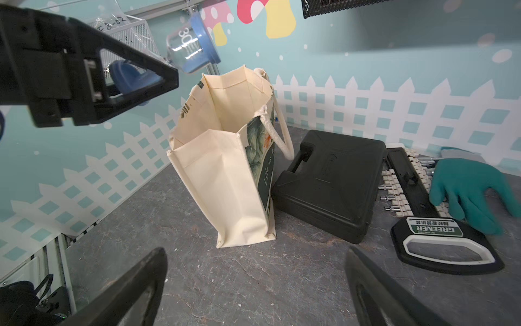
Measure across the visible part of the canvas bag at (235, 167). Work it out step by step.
True size ≈ 38.0 cm
Opposite edges: (206, 74), (259, 242)
Size in pixels = √((259 - 206)² + (242 - 74)²) = 176 px
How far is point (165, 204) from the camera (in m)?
0.54
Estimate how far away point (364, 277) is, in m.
0.08
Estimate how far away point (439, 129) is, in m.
0.44
